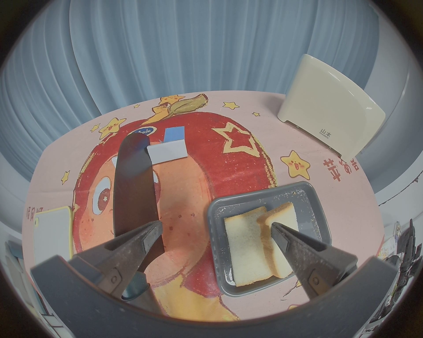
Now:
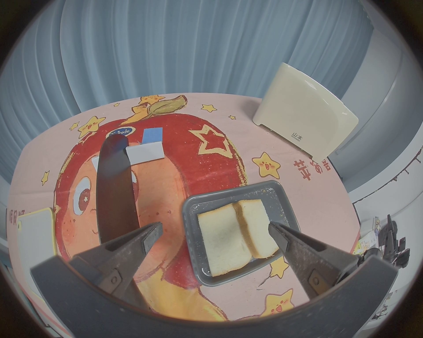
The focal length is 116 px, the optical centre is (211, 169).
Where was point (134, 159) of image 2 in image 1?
[156, 158]
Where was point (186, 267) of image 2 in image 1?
[208, 274]
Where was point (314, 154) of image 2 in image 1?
[342, 153]
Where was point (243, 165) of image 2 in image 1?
[271, 165]
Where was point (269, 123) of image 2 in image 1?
[295, 120]
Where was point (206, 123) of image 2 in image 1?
[229, 120]
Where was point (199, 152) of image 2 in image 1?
[224, 151]
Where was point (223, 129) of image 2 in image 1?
[248, 126]
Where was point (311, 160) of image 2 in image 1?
[340, 159]
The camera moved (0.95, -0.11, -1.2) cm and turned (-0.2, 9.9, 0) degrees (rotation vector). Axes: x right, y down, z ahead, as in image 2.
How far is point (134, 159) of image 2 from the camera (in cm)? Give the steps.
Same point in image 1: (156, 158)
Lens distortion: too large to triangulate
Estimated depth ≈ 15.3 cm
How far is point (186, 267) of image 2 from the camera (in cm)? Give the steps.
Same point in image 1: (208, 274)
Lens distortion: too large to triangulate
Estimated depth ≈ 10.5 cm
